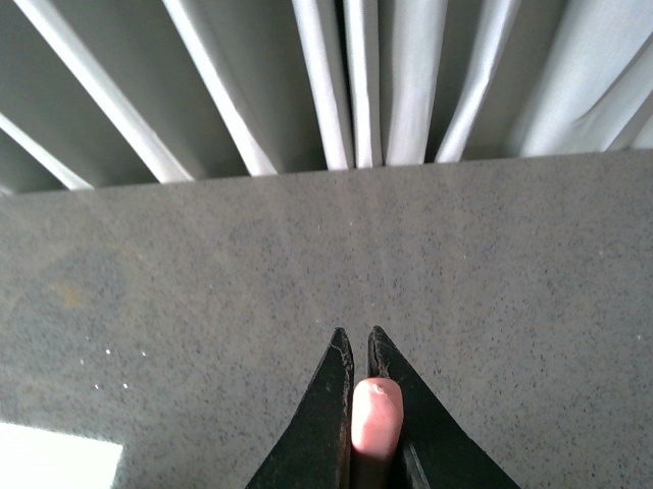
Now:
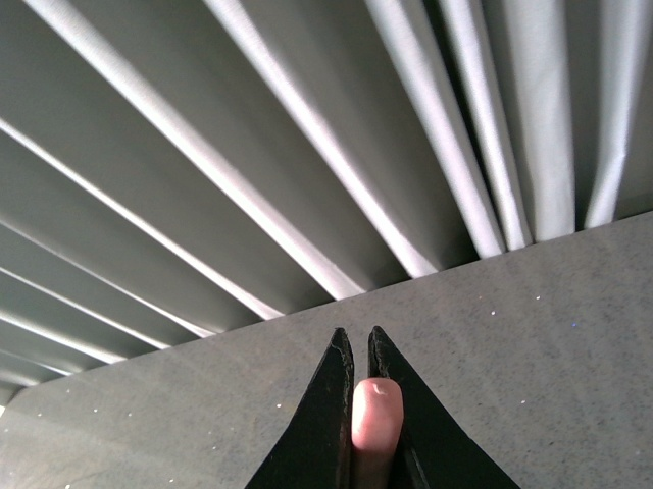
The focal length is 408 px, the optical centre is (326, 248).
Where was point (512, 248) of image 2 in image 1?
[360, 165]
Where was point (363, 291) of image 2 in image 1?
[191, 179]
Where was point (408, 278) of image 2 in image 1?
[245, 175]
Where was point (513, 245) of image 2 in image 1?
[361, 163]
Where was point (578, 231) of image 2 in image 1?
[426, 163]
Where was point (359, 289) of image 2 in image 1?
[187, 176]
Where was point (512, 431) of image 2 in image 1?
[297, 348]
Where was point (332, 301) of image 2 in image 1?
[153, 182]
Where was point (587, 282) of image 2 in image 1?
[417, 214]
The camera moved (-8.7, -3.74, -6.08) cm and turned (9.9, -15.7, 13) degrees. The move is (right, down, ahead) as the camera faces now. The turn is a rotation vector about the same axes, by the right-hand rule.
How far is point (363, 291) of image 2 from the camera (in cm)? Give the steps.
Match in image 1: (191, 179)
Lens distortion: small
Without the rotation = (191, 179) rotated by (-9.9, 15.7, -13) degrees = (304, 270)
Disparity in x = 304 - 363 = -59 px
Pixels from centre = 304 - 326 = -22 px
Depth = (focal length * move right - pixels from centre * move ahead) / disparity = (408 * (-8.7) - (-22) * (-6.08)) / (-59) = (-3549.6 - 133.76) / (-59) = -3683.36 / (-59) = 62.4 cm
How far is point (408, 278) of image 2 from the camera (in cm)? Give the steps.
Match in image 1: (245, 175)
Lens distortion: small
Without the rotation = (245, 175) rotated by (-9.9, 15.7, -13) degrees = (352, 254)
Disparity in x = 352 - 408 = -56 px
Pixels from centre = 352 - 326 = 26 px
Depth = (focal length * move right - pixels from centre * move ahead) / disparity = (408 * (-8.7) - 26 * (-6.08)) / (-56) = (-3549.6 - (-158.08)) / (-56) = -3391.52 / (-56) = 60.6 cm
